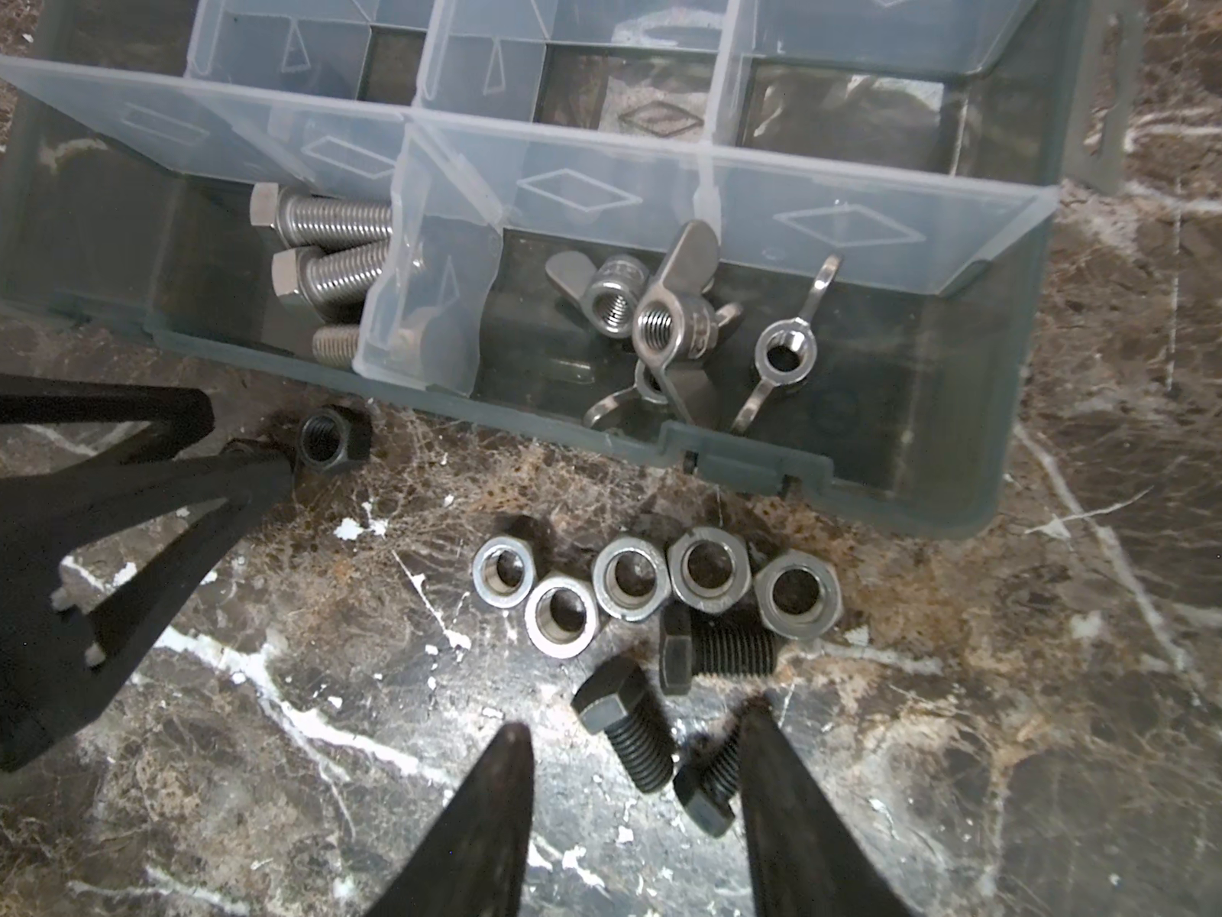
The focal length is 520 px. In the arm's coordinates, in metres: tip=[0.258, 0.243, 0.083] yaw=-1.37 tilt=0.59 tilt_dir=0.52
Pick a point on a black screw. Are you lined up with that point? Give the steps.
Black screw: pixel (615, 704)
Where the gripper would land: (671, 664)
Error right in the image ≈ -0.016 m
Error up in the image ≈ -0.012 m
Image right, in the arm's axes = (cos(yaw), sin(yaw)) = (cos(-1.37), sin(-1.37)) = (0.199, -0.980)
Image up, in the arm's axes = (-sin(yaw), cos(yaw)) = (0.980, 0.199)
Move = error right × image right + error up × image up = -0.016 × (0.199, -0.980) + (-0.012) × (0.980, 0.199) = (-0.015, 0.013) m
Goal = tip + move = (0.258, 0.243) + (-0.015, 0.013) = (0.243, 0.256) m
Length of the move = √((-0.015)² + 0.013²) = 0.01985 m
Lined up (within 0.02 m)? 0.01985 < 0.02, so yes
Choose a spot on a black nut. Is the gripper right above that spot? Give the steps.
Black nut: pixel (335, 437)
Where the gripper would land: (671, 664)
Error right in the image ≈ -0.125 m
Error up in the image ≈ 0.064 m
Image right, in the arm's axes = (cos(yaw), sin(yaw)) = (cos(-1.37), sin(-1.37)) = (0.199, -0.980)
Image up, in the arm's axes = (-sin(yaw), cos(yaw)) = (0.980, 0.199)
Move = error right × image right + error up × image up = -0.125 × (0.199, -0.980) + 0.064 × (0.980, 0.199) = (0.038, 0.135) m
Goal = tip + move = (0.258, 0.243) + (0.038, 0.135) = (0.296, 0.378) m
Length of the move = √(0.038² + 0.135²) = 0.140 m
Lined up (within 0.02 m)? 0.140 ≥ 0.02, so no
